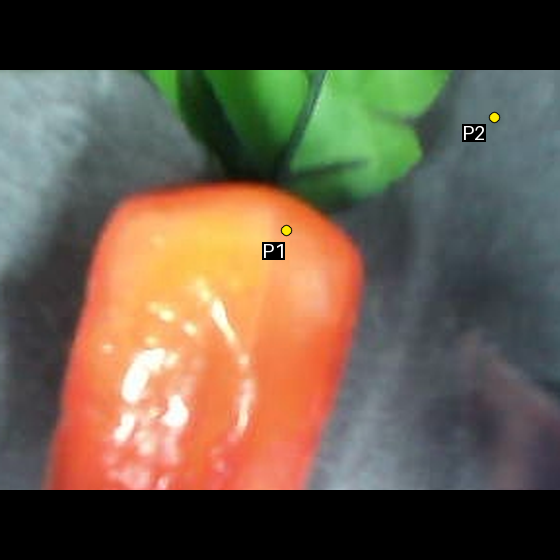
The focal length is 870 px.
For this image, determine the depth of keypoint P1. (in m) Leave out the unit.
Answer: 0.114
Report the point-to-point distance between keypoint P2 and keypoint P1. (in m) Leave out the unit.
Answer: 0.057
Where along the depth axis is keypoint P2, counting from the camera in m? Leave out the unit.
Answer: 0.153
